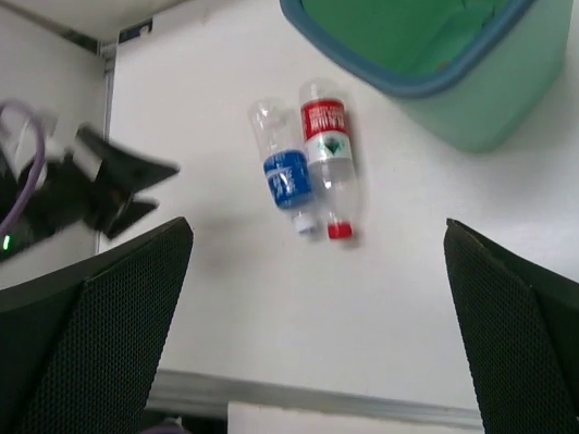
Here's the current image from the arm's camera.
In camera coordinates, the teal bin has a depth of 55.2 cm.
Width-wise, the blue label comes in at 5.7 cm.
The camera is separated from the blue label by 59.8 cm.
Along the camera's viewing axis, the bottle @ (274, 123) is 66.0 cm out.
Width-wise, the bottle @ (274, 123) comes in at 6.2 cm.
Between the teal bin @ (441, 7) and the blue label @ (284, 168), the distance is 29.9 cm.
